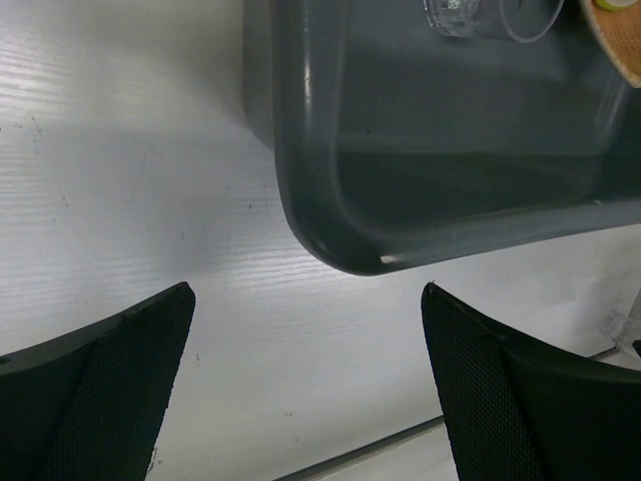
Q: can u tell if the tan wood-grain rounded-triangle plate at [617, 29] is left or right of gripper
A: Right, as far as I can tell.
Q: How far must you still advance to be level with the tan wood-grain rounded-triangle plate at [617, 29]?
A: 293 mm from the fingertips.
